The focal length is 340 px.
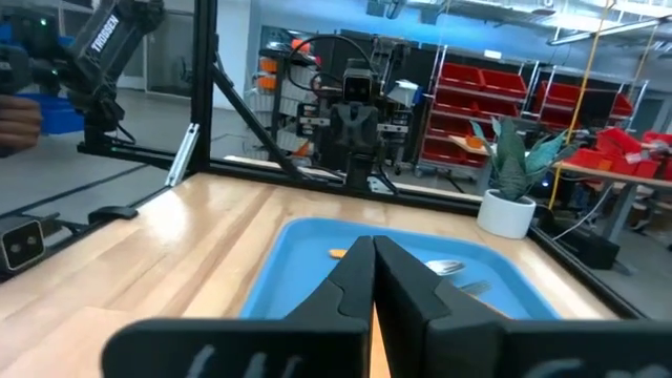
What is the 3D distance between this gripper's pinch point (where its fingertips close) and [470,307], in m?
0.049

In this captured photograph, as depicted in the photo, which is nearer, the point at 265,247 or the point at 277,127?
the point at 265,247

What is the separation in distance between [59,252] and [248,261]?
211 millimetres

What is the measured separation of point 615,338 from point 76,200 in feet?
9.250

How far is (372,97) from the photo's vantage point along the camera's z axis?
543 millimetres

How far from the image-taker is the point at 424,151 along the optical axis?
4.020 metres

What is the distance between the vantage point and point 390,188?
764mm

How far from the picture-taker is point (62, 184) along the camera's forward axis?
2.428 metres

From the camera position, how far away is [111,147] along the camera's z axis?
74.0cm

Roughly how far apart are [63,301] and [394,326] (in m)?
0.367

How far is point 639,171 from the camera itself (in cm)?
222.0

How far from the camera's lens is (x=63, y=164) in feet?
9.330

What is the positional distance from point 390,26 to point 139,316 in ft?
14.681

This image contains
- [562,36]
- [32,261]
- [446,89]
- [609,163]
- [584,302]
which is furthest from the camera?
[562,36]

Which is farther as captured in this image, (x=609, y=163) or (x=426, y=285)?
(x=609, y=163)

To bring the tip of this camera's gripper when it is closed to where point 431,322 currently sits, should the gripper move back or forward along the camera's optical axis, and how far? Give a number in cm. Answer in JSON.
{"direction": "back", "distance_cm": 5.2}

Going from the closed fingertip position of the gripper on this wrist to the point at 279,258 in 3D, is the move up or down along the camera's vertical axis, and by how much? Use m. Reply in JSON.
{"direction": "down", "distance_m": 0.065}

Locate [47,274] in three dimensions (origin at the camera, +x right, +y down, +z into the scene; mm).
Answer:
(-300, 86, 348)

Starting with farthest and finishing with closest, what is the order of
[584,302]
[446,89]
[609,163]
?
1. [446,89]
2. [609,163]
3. [584,302]

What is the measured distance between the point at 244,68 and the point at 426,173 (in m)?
2.660

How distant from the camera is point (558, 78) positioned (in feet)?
11.931

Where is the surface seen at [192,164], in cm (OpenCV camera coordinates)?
(-30.6, -5.7, 71.6)

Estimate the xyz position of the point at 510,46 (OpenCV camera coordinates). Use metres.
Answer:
(2.215, -1.851, 4.330)

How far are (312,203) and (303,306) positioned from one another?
23.70 inches

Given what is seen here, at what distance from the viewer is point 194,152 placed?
71.1 cm

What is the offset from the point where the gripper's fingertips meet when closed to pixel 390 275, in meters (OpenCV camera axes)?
(0.002, 0.001, -0.030)

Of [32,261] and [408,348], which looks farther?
[32,261]
